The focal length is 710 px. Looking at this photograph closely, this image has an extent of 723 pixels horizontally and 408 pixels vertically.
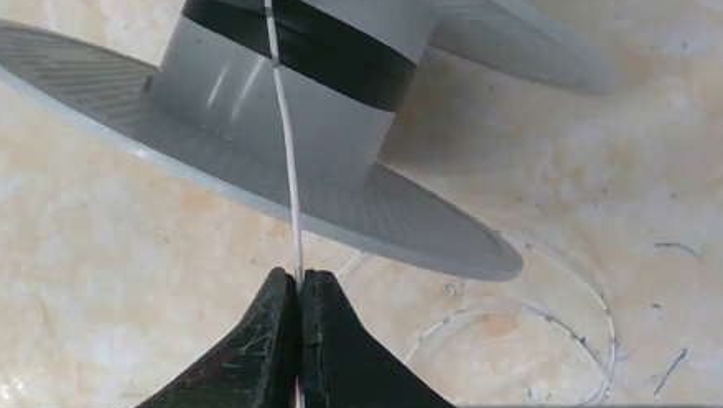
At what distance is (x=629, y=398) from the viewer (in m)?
0.330

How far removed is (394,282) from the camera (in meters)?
0.346

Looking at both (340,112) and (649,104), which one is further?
(649,104)

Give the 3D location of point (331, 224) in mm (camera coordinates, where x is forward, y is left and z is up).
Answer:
(168, 7, -5)

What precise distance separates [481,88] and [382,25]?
0.148 metres

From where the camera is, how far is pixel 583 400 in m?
0.334

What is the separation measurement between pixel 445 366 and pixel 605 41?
0.546ft

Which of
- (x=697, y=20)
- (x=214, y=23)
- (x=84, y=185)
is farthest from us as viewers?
(x=84, y=185)

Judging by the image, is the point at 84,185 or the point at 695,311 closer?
the point at 695,311

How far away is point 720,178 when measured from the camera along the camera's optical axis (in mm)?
317

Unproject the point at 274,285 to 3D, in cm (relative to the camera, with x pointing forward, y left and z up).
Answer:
(13.1, 1.6, -1.5)

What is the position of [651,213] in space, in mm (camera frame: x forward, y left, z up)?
(323, -128, -4)

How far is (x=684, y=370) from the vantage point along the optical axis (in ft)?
1.065

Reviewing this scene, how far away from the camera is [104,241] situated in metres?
0.374

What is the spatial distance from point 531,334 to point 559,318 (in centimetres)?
1.5

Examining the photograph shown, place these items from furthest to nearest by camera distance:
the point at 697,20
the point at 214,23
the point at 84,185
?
the point at 84,185
the point at 697,20
the point at 214,23

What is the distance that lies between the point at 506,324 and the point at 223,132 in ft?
0.636

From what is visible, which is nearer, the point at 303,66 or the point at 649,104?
the point at 303,66

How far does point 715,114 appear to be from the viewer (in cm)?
31.5

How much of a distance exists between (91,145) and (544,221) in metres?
0.234

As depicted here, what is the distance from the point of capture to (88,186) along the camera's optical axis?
1.226 feet

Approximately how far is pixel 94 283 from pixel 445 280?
18.6 cm

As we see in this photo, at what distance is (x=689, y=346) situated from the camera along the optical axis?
1.061 feet
